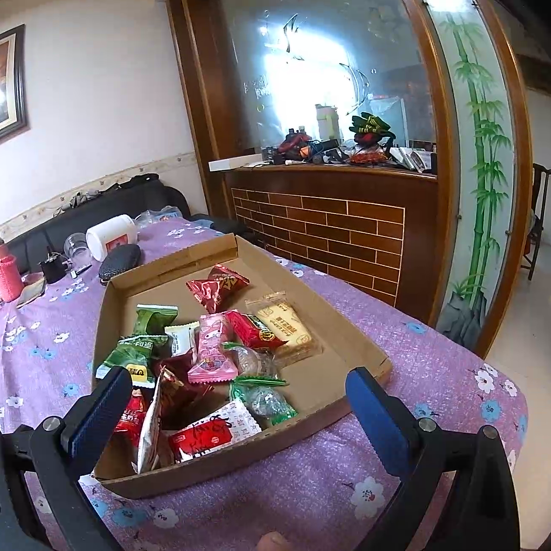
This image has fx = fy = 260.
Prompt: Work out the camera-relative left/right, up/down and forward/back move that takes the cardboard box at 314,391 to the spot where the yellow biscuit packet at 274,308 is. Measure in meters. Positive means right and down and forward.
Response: (-0.021, -0.059, +0.083)

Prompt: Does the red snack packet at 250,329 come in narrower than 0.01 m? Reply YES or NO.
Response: NO.

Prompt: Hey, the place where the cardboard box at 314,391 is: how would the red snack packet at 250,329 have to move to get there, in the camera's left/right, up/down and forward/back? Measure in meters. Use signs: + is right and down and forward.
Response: (+0.048, +0.045, -0.028)

